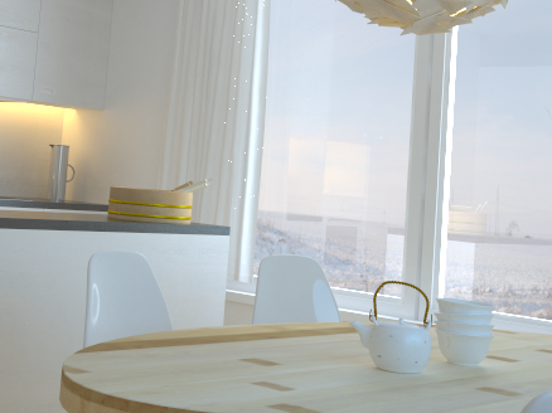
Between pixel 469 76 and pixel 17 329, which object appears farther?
pixel 469 76

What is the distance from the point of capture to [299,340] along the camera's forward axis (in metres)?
3.17

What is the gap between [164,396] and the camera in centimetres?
219

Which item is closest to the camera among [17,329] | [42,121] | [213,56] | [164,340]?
[164,340]

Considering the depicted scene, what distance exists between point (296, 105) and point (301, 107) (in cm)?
4

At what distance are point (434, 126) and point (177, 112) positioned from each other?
1.66m

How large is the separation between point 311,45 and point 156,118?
1.16m

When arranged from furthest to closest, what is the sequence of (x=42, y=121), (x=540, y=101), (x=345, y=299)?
(x=42, y=121) > (x=345, y=299) > (x=540, y=101)

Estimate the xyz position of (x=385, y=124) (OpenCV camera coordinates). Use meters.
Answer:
(0.57, -0.43, 5.92)

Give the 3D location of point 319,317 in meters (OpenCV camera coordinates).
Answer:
(0.15, 0.40, 4.19)

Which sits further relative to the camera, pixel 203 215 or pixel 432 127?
pixel 203 215

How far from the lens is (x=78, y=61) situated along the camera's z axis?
6.91m

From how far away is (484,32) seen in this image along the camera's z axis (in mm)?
5583

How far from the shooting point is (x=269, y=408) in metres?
2.17

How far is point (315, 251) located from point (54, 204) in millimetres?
1593

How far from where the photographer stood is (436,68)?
570 cm

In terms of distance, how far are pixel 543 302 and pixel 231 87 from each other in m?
2.06

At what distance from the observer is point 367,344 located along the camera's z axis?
280 cm

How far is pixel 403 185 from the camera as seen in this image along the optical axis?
19.2 feet

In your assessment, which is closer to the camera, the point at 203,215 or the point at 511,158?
the point at 511,158

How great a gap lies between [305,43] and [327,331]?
10.2 feet

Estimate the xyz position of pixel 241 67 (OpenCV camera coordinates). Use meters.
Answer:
(-0.19, -0.78, 6.29)

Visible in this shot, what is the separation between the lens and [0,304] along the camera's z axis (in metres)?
4.08
